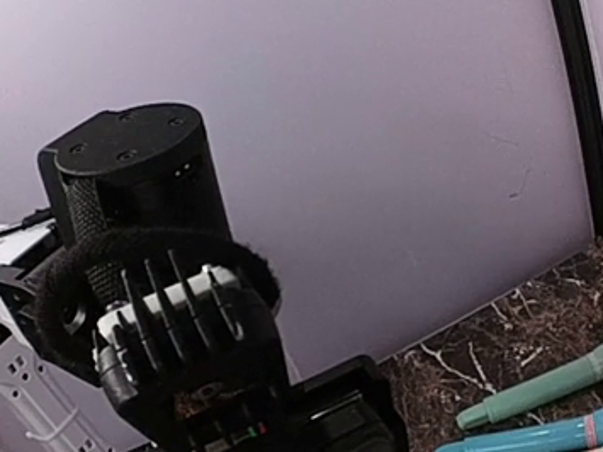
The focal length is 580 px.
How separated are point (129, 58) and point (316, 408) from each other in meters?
0.546

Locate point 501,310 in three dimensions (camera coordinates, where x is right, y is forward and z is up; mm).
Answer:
(279, 776, -119)

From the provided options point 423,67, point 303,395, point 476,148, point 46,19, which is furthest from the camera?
point 476,148

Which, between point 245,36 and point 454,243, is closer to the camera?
point 245,36

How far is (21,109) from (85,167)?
504 millimetres

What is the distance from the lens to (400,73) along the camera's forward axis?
705 millimetres

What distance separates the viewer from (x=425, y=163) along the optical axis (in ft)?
2.479

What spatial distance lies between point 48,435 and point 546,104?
29.39 inches

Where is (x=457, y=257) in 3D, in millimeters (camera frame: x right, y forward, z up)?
(225, 818, -46)

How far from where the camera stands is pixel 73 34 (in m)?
0.599

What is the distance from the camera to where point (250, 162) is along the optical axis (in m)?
0.701

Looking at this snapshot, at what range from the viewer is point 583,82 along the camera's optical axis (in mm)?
749

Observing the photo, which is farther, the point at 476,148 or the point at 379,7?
the point at 476,148

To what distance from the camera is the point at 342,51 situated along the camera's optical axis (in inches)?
26.68

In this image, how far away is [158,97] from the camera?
0.647m

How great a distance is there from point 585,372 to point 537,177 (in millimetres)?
329

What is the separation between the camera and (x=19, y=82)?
60.1cm

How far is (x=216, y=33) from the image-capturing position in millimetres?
637

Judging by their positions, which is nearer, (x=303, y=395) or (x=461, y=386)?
(x=303, y=395)

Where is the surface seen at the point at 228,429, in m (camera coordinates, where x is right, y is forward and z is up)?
(-0.024, 0.175, -0.063)

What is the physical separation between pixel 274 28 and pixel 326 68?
8.2cm

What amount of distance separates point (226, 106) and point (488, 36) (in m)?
0.353

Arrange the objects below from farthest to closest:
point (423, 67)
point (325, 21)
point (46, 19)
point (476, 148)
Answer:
point (476, 148), point (423, 67), point (325, 21), point (46, 19)
